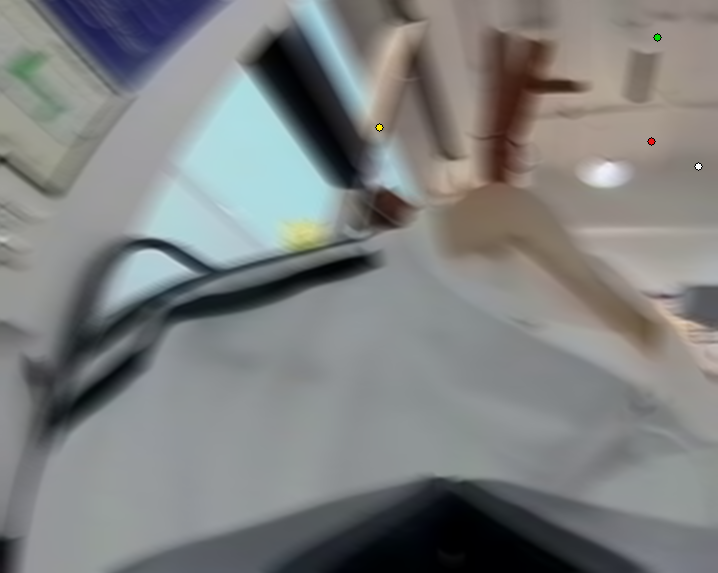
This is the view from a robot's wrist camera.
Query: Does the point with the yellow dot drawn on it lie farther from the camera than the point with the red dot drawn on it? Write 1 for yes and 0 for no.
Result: 0
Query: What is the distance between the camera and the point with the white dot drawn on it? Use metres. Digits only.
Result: 3.84
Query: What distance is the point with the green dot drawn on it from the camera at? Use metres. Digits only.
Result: 2.52
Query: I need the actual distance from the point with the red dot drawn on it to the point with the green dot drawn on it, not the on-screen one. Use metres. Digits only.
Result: 1.85
